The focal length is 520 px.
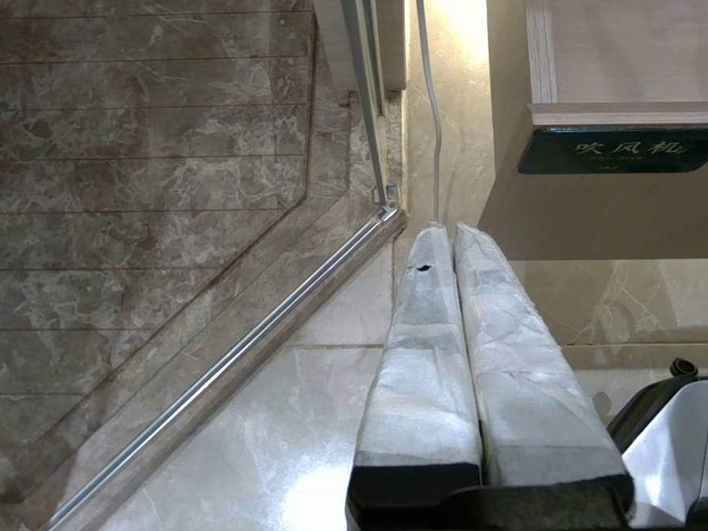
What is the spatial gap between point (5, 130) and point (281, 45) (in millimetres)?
380

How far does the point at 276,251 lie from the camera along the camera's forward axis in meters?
0.65

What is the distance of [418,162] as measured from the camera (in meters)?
0.68

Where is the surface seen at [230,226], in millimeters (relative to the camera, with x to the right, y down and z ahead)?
(-153, -49, 663)

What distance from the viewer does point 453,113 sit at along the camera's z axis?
691mm

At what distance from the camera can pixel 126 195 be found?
0.68 meters

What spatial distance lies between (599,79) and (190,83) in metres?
0.54

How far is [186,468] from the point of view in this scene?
1.990ft

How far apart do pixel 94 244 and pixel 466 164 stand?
0.48 metres

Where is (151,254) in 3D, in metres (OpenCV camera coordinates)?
(-0.248, -0.014, 0.660)

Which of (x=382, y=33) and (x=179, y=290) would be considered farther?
(x=179, y=290)

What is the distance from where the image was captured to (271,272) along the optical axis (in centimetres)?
63.8

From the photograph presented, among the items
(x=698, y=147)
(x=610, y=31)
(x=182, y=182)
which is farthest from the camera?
(x=182, y=182)

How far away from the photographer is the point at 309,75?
28.16 inches

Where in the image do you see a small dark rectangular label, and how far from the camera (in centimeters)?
(629, 148), 23.5 centimeters

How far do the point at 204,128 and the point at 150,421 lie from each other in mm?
372

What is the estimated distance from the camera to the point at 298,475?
0.59 meters

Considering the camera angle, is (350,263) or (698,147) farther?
(350,263)
